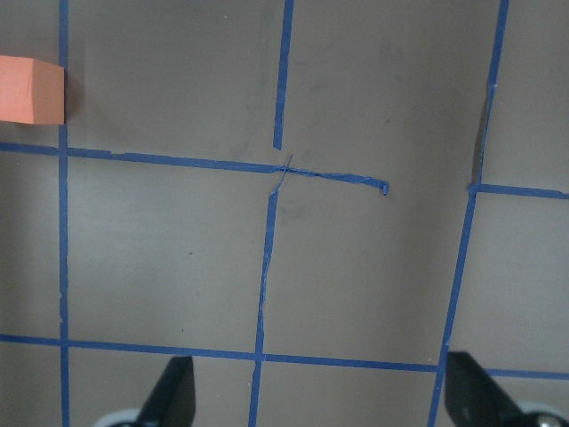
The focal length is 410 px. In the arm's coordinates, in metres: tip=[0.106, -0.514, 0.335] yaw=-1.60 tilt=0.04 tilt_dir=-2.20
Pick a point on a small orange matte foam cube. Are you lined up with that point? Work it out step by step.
Small orange matte foam cube: pixel (30, 82)
Where the gripper would land: (289, 227)
Offset right in the picture ≈ -0.252 m
Offset up in the picture ≈ 0.161 m
Picture right, in the arm's axes = (cos(yaw), sin(yaw)) = (cos(-1.60), sin(-1.60)) = (-0.029, -1.000)
Picture up, in the arm's axes = (-sin(yaw), cos(yaw)) = (1.000, -0.029)
Move = offset right * picture right + offset up * picture up = -0.252 * (-0.029, -1.000) + 0.161 * (1.000, -0.029) = (0.168, 0.247) m
New position = tip + move = (0.106, -0.514) + (0.168, 0.247) = (0.274, -0.267) m
Distance to move = sqrt(0.168^2 + 0.247^2) = 0.299 m
Lined up (within 0.02 m)? 0.299 >= 0.02, so no
